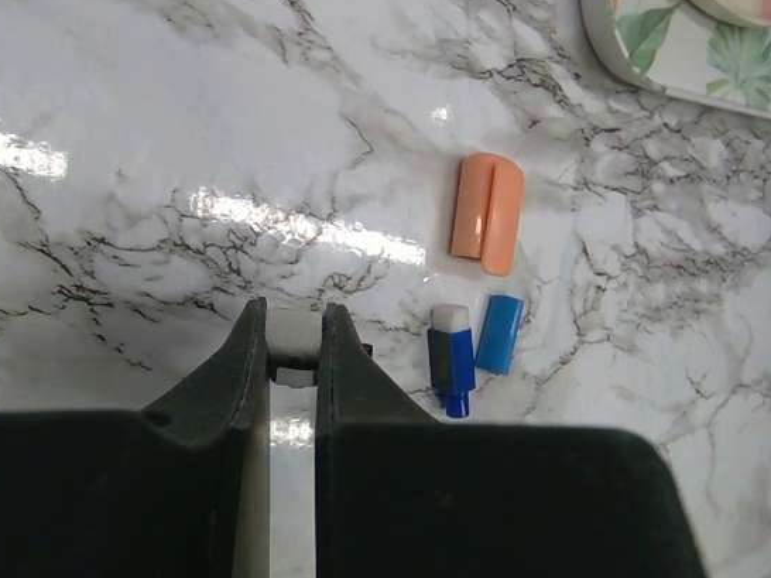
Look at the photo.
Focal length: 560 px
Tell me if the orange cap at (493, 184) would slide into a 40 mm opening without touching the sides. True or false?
True.
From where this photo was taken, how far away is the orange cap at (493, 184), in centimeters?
19.9 cm.
